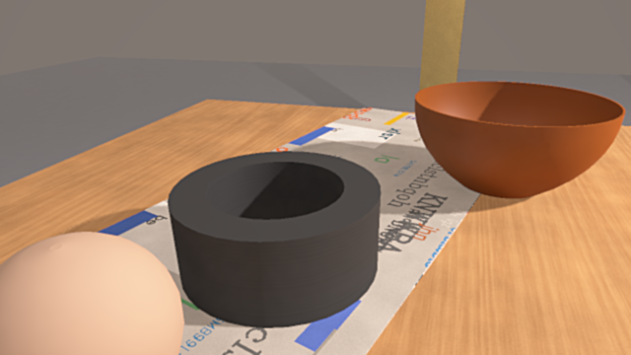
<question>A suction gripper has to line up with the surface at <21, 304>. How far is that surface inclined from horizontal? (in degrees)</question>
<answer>37</answer>
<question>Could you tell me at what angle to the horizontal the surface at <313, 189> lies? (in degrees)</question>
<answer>90</answer>
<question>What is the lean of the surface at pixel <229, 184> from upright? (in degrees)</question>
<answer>0</answer>
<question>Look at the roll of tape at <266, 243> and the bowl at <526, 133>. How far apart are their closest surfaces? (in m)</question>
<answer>0.07</answer>
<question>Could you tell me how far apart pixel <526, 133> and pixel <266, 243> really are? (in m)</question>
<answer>0.18</answer>
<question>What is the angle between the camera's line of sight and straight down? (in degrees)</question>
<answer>67</answer>
